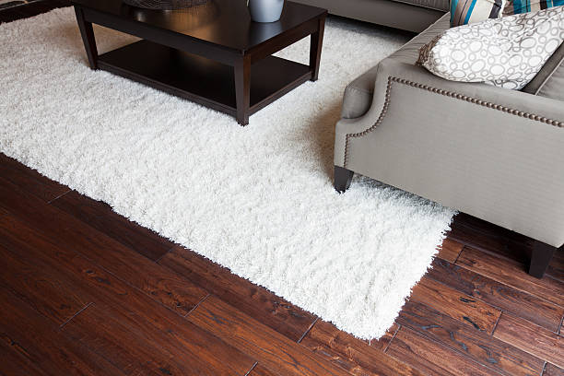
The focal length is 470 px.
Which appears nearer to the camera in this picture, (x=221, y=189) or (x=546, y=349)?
(x=546, y=349)

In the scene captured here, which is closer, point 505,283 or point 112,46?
point 505,283

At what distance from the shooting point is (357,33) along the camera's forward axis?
11.7ft

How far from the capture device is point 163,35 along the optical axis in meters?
2.48

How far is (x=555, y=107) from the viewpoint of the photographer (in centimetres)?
142

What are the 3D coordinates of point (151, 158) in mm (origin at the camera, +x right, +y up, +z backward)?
(-616, 137, -2213)

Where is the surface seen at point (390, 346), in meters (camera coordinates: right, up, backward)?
(0.34, -0.49, -1.46)

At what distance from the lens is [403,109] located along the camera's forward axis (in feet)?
5.53

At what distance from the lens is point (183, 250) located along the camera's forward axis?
177cm

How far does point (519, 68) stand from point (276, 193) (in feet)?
3.38

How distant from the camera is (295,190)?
81.0 inches

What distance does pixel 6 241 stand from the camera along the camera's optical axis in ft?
5.80

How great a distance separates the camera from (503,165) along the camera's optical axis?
1.57m

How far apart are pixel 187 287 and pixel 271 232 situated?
39 cm

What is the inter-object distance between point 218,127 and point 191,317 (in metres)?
1.20

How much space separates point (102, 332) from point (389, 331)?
2.97ft

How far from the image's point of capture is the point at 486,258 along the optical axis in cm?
179

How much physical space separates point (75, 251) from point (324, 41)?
7.83ft

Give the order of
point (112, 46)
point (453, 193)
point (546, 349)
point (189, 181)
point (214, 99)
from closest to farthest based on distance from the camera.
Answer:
point (546, 349), point (453, 193), point (189, 181), point (214, 99), point (112, 46)

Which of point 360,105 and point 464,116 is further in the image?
point 360,105

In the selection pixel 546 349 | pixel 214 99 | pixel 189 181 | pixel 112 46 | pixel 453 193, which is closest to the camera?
pixel 546 349

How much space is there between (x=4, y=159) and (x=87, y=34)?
1.02m

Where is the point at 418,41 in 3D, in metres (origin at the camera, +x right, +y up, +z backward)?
(0.60, 0.64, -2.06)
